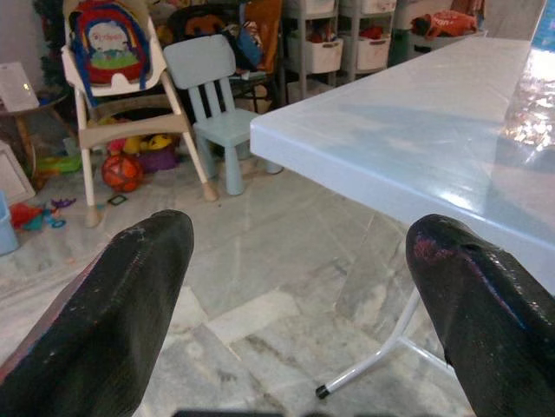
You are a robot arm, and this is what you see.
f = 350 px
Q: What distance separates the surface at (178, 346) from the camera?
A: Around 101.6 centimeters.
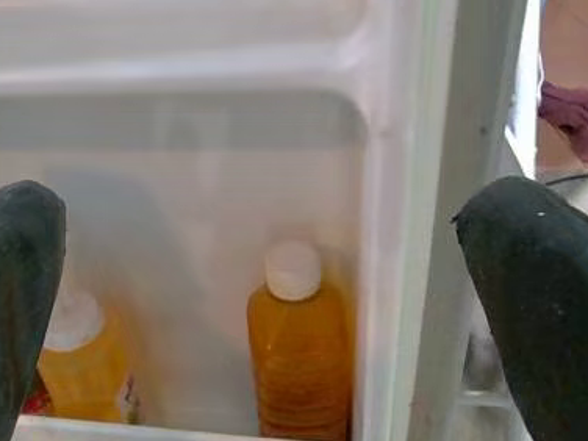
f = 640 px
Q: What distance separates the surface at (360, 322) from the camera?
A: Around 30.8 centimeters.
